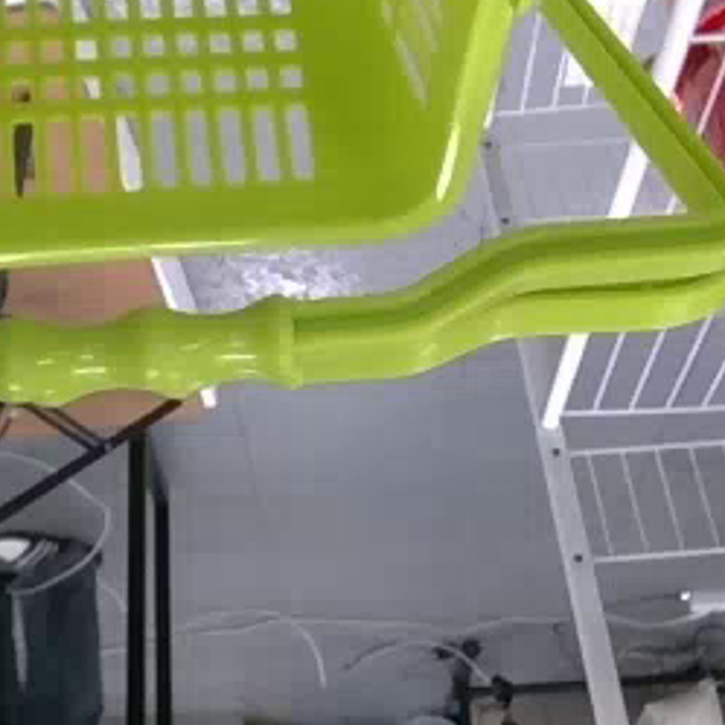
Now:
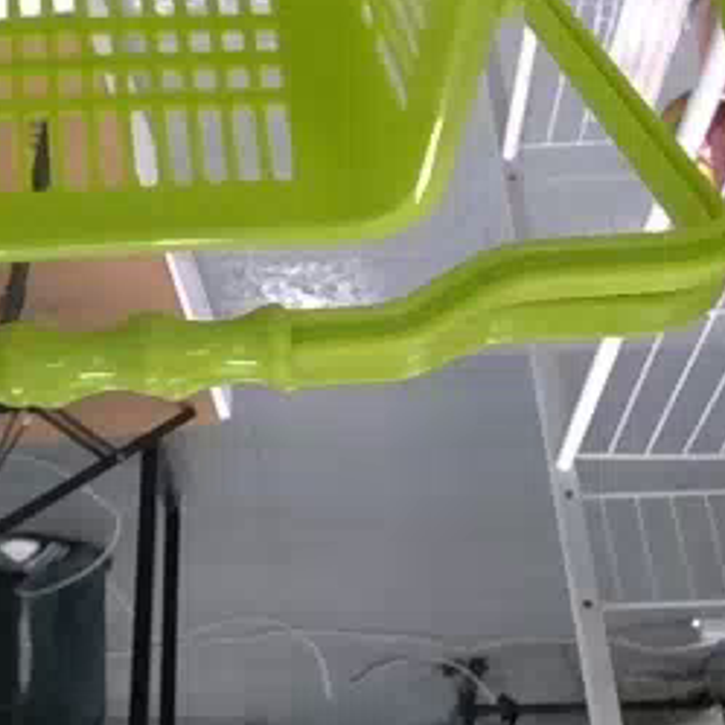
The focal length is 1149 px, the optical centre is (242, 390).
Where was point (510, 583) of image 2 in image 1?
[500, 564]
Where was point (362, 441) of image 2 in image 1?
[348, 425]
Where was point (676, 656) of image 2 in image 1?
[666, 630]
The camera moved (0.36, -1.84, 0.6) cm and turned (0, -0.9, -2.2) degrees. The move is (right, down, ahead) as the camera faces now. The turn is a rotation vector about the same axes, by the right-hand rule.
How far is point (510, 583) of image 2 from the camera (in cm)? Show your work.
Same point in image 1: (500, 564)
Lens distortion: small
Without the rotation = (500, 564) rotated by (0, 0.9, 2.2) degrees = (512, 575)
Parallax in y = 575 - 583 = -8 px, too small to triangulate
Estimated depth ≈ 271.9 cm
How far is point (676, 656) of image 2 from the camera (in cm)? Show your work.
Same point in image 1: (666, 630)
Lens distortion: small
Without the rotation = (666, 630) rotated by (0, 0.9, 2.2) degrees = (677, 648)
Parallax in y = 648 - 656 = -8 px, too small to triangulate
Estimated depth ≈ 311.0 cm
